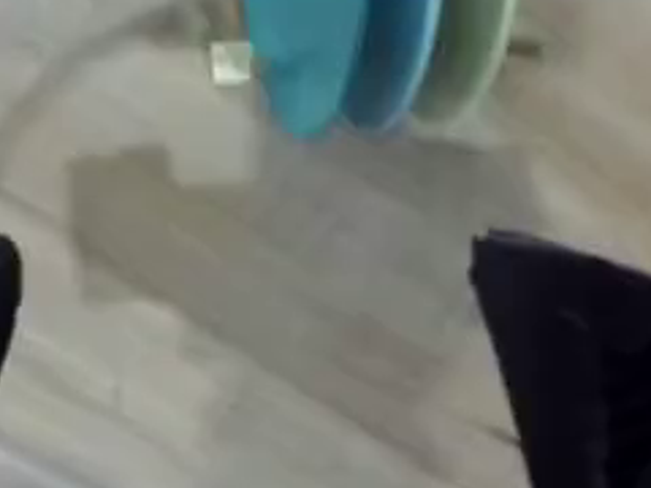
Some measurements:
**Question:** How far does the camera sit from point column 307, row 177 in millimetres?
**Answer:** The camera is 418 millimetres from point column 307, row 177.

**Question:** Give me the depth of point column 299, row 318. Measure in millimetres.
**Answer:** It's roughly 431 millimetres from the lens.

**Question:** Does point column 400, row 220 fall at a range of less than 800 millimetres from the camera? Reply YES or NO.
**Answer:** YES

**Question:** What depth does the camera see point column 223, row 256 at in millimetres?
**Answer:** Depth: 418 millimetres.

